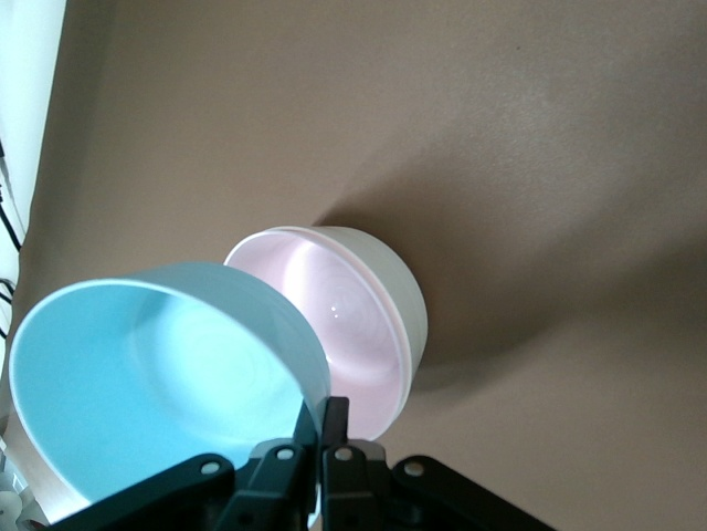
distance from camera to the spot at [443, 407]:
24.4 centimetres
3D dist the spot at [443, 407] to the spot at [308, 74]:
19.8 centimetres
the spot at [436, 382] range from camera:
24.2 centimetres
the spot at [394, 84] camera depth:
20.2 centimetres
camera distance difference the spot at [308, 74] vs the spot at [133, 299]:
5.2 centimetres
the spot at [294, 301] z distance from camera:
26.9 centimetres
